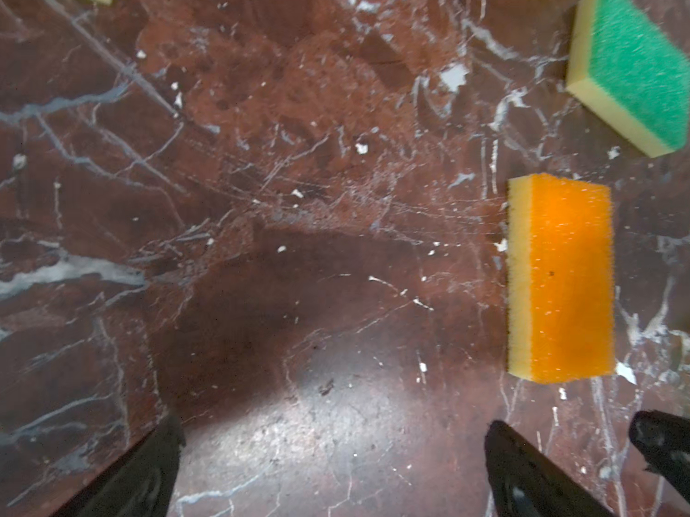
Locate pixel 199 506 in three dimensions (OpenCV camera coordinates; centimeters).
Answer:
(-6.0, 9.6, 12.4)

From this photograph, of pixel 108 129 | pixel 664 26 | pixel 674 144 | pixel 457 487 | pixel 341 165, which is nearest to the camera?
pixel 108 129

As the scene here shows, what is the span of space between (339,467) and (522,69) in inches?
9.92

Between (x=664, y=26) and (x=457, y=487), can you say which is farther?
(x=664, y=26)

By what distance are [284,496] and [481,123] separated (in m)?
0.218

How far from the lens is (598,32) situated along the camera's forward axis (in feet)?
0.719

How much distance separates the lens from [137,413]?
11.7 centimetres

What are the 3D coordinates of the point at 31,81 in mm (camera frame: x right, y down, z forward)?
(-114, -60, 108)

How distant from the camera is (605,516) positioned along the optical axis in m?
0.062

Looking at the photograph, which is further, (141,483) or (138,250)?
(138,250)

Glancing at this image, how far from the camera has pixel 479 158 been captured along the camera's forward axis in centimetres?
19.5

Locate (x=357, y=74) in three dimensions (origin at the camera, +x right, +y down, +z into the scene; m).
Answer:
(0.006, -0.089, 0.163)

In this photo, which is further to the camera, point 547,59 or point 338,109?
point 547,59

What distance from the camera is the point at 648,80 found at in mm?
238

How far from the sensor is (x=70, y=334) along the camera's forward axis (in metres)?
0.109

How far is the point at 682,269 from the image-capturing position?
28.8 centimetres

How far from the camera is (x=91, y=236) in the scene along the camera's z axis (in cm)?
11.3

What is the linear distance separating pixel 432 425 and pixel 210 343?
125 mm

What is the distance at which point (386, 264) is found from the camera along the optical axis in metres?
0.165

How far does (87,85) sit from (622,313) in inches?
13.92

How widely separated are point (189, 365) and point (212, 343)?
0.012 metres

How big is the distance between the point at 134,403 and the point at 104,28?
138 mm

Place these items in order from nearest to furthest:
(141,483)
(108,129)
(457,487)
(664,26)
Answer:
(141,483), (108,129), (457,487), (664,26)
